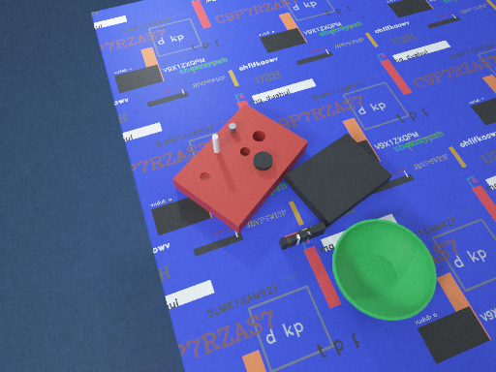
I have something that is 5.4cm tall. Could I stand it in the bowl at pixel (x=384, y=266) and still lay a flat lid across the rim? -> no
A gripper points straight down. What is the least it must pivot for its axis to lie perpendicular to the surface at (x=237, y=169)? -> about 0 deg
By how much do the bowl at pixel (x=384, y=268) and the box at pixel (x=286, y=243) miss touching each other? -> about 2.4cm
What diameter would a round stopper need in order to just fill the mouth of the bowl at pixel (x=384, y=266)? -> about 12.5cm
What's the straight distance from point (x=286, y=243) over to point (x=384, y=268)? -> about 14.0cm
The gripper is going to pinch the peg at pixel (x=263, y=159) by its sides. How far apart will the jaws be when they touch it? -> about 2.9cm
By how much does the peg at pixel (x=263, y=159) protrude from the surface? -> about 0.8cm
